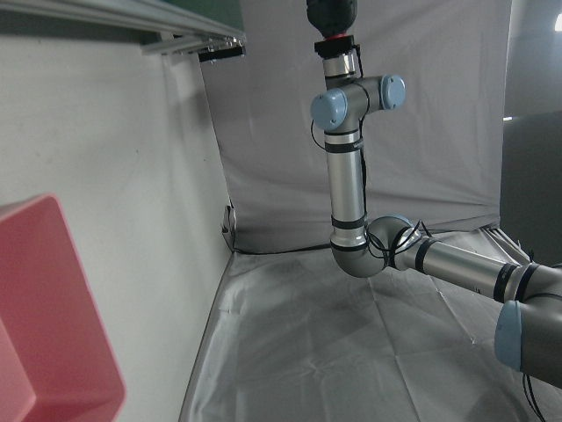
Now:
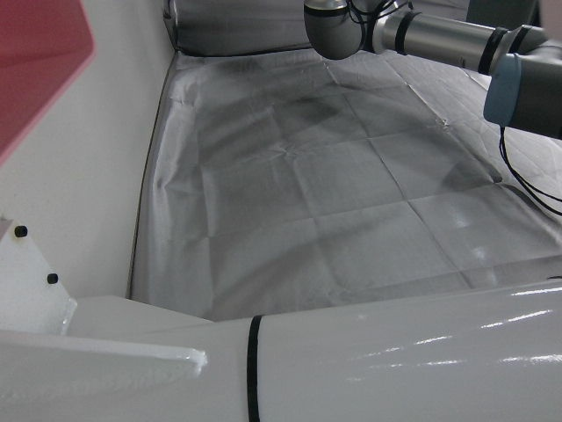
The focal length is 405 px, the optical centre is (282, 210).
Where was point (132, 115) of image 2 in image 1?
[180, 344]
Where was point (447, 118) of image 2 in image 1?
[475, 335]
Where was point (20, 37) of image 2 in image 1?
[81, 388]
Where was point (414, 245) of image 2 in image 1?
out of view
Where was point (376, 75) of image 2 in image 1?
[408, 278]
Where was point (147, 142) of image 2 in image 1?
[192, 361]
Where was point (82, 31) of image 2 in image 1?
[121, 385]
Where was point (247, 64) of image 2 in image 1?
[292, 264]
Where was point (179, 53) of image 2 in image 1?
[235, 254]
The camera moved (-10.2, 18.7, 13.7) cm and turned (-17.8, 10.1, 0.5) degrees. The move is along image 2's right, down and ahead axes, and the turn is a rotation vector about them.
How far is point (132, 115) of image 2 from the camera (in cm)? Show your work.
Match in image 1: (180, 344)
Lens distortion: small
Without the rotation = (180, 344) rotated by (17.8, -10.1, -0.5) degrees = (108, 218)
Disparity in y = 218 - 115 = 103 px
Pixels from centre = 218 - 210 = 8 px
Depth = (focal length * move down - pixels from centre * move ahead) / disparity = (405 * 18.7 - 8 * 13.7) / 103 = (7573.5 - 109.6) / 103 = 7463.9 / 103 = 72.5 cm
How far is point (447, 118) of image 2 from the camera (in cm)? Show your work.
Match in image 1: (475, 335)
Lens distortion: small
Without the rotation = (475, 335) rotated by (17.8, -10.1, -0.5) degrees = (387, 200)
Disparity in y = 200 - 118 = 82 px
Pixels from centre = 200 - 210 = -10 px
Depth = (focal length * move down - pixels from centre * move ahead) / disparity = (405 * 18.7 - (-10) * 13.7) / 82 = (7573.5 - (-137)) / 82 = 7710.5 / 82 = 94.0 cm
